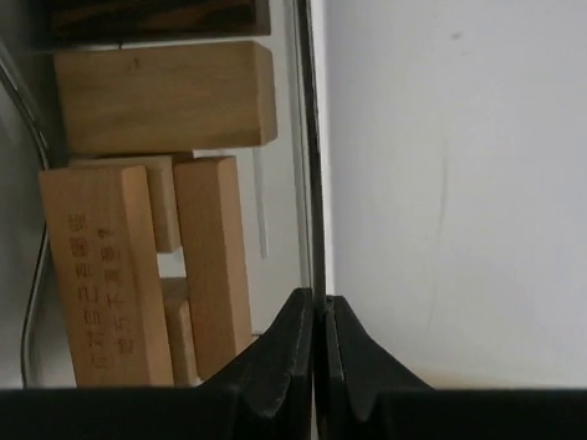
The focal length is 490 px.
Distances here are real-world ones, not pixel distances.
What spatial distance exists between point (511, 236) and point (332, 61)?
344mm

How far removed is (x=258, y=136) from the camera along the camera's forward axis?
13.9cm

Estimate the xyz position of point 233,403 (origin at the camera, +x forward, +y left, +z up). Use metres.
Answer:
(0.035, 0.004, -0.013)

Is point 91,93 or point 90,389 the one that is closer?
point 90,389

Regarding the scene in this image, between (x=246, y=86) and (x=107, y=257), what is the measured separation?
60 millimetres

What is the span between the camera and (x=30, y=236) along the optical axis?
0.16 metres

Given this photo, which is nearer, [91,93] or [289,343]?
[289,343]

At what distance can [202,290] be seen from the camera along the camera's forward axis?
154 millimetres

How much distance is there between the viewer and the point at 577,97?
532 mm

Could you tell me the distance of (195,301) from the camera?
15.5cm

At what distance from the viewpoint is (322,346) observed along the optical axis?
0.334 feet

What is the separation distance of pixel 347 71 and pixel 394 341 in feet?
1.65

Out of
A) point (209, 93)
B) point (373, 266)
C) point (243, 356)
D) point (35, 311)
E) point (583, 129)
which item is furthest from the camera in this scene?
point (373, 266)

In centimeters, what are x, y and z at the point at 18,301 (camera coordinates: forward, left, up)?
(15.5, 8.5, -2.5)

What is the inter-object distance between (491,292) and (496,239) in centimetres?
10.8

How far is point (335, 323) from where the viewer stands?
10.9cm

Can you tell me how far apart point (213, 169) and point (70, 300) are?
5.5 centimetres

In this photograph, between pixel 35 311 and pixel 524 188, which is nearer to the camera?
pixel 35 311

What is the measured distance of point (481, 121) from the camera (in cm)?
58.2

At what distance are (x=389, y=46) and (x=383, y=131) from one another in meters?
0.11

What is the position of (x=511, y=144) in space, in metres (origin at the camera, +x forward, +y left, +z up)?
(0.589, -0.270, 0.093)

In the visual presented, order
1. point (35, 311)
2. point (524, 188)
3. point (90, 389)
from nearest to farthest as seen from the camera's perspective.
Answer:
point (90, 389)
point (35, 311)
point (524, 188)

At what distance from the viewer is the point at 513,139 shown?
1.917 feet
